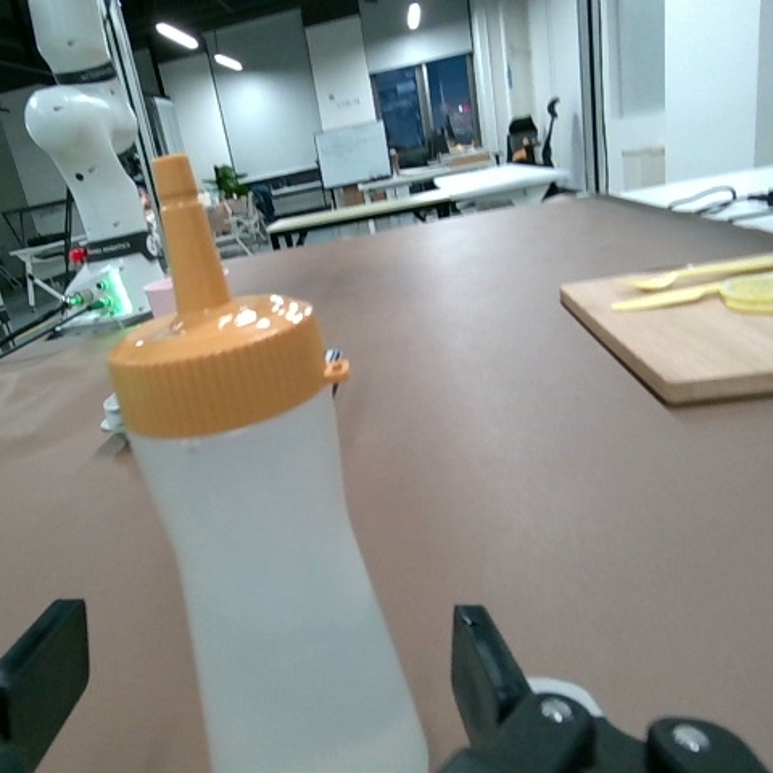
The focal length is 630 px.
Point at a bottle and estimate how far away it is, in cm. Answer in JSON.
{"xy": [221, 382], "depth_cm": 12.8}
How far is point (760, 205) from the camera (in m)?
1.054
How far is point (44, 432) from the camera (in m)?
0.612
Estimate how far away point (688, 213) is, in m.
1.087
